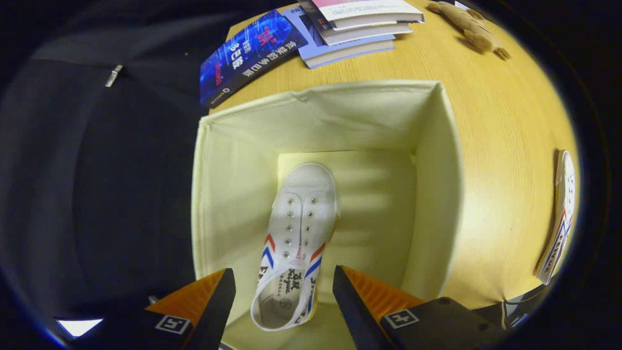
Operator: Depth-wise, which is further back, the spot at (234, 74) or the spot at (446, 138)? Use a full sentence.
Robot: Given the spot at (234, 74) and the spot at (446, 138), the farther one from the lens is the spot at (234, 74).
Operator: The spot at (182, 124) is how far from the camera? Use centimeters. Use a full sentence.
Robot: Seen from the camera, the spot at (182, 124) lies at a depth of 68.1 centimetres.
Operator: Give the depth of the spot at (411, 298) relative to the camera. Use centimeters. Use a full sentence.
Robot: The spot at (411, 298) has a depth from the camera of 8.4 centimetres.
Operator: Nearer to camera: the spot at (148, 298), or the spot at (302, 40)? Use a full sentence.
Robot: In the comparison between the spot at (148, 298) and the spot at (302, 40), the closer to the camera is the spot at (302, 40).
Operator: What's the distance to the spot at (204, 259) from the camera position? Use centimeters. Use a full sentence.
Robot: The camera sees the spot at (204, 259) at a depth of 16.4 centimetres.
Operator: Tell me the distance between the spot at (182, 124) and the spot at (148, 298). Use centimeters. Use a full sentence.
Robot: The actual distance between the spot at (182, 124) and the spot at (148, 298) is close to 84.5 centimetres.
Operator: dist the spot at (204, 259) to the spot at (234, 74)? Use centimeters. Reply in plain English.
Robot: Straight-line distance, the spot at (204, 259) to the spot at (234, 74): 36.0 centimetres.
